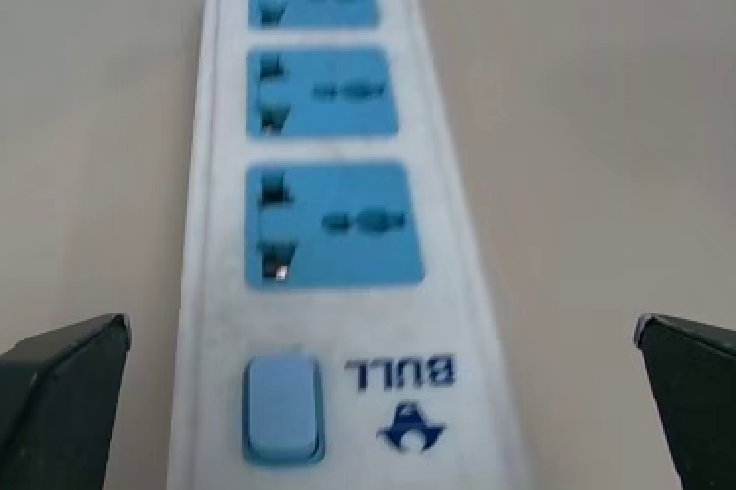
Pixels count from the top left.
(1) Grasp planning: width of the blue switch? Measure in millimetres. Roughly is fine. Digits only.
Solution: 12
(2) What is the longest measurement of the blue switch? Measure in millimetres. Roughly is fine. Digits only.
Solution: 17
